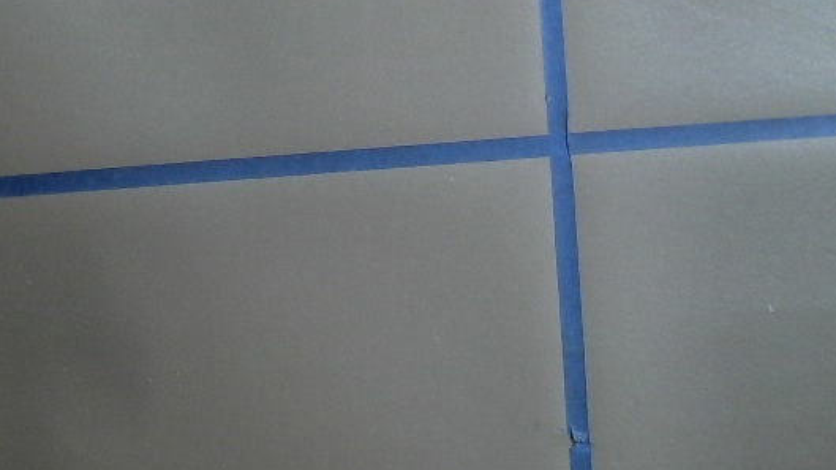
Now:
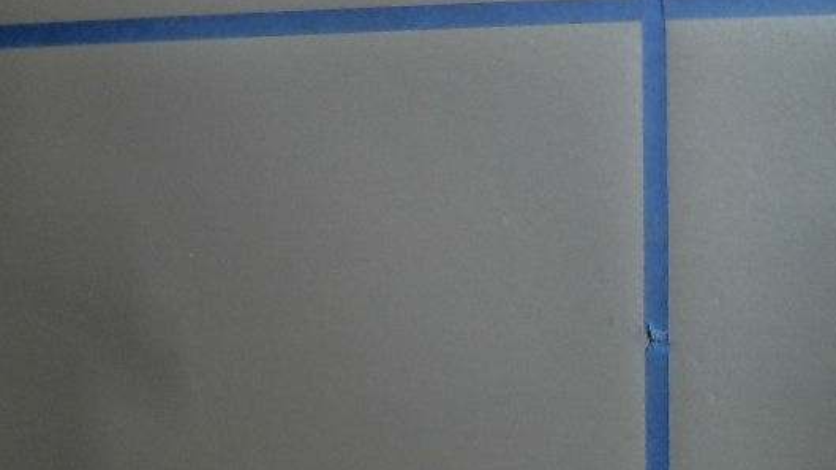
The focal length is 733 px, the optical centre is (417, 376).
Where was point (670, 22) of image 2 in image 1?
[575, 157]
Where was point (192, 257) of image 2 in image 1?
[151, 380]
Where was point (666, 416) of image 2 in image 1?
out of view
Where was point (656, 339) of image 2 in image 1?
[578, 440]
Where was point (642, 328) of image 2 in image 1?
[565, 431]
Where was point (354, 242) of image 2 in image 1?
[299, 362]
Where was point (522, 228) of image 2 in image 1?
[451, 344]
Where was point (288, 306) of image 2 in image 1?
[241, 422]
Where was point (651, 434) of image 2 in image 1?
out of view
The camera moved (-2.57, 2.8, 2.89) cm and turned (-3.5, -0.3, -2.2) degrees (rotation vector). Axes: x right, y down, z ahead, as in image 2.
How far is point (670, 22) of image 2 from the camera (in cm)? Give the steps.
Match in image 1: (575, 157)
Lens distortion: small
With the camera's turn undone = (575, 157) rotated by (3.5, 0.3, 2.2) degrees = (592, 113)
Shift in y = 113 - 22 = 91 px
Pixels from centre = 113 - 376 = -263 px
Depth = (focal length * move down - pixels from centre * move ahead) / shift = (733 * 2.8 - (-263) * 2.89) / 91 = (2052.4 - (-760.07)) / 91 = 2812.47 / 91 = 30.9 cm
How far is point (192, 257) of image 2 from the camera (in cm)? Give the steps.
Match in image 1: (151, 380)
Lens distortion: small
With the camera's turn undone = (151, 380) rotated by (3.5, 0.3, 2.2) degrees = (156, 325)
Shift in y = 325 - 257 = 68 px
Pixels from centre = 325 - 376 = -51 px
Depth = (focal length * move down - pixels from centre * move ahead) / shift = (733 * 2.8 - (-51) * 2.89) / 68 = (2052.4 - (-147.39)) / 68 = 2199.79 / 68 = 32.3 cm
